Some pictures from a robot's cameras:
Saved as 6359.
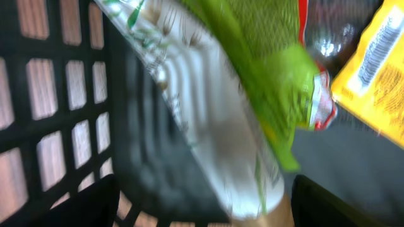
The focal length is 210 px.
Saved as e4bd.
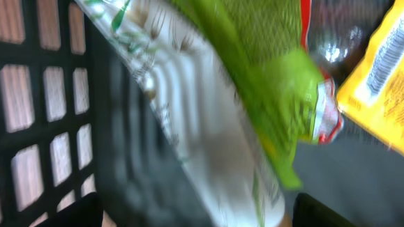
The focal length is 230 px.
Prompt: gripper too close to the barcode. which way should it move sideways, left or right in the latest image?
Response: Left

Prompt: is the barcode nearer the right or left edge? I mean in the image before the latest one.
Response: Right

